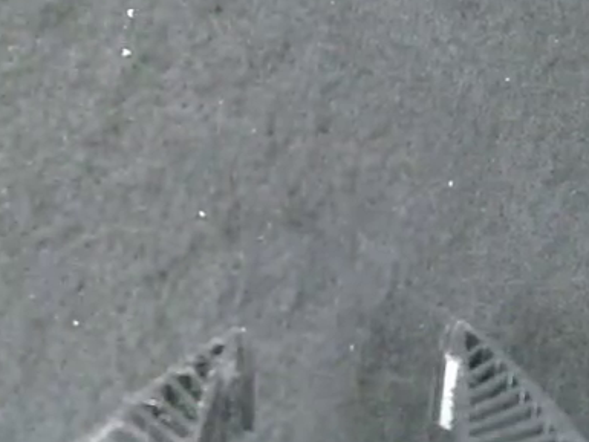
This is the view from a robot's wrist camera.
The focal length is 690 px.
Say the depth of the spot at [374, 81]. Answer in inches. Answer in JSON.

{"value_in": 6.5}

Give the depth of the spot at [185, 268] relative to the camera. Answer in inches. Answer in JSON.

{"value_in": 6.3}

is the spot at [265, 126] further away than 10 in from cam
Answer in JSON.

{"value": false}

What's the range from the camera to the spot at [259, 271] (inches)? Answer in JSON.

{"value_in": 6.2}

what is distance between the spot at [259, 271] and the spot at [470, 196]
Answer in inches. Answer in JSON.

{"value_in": 2.0}

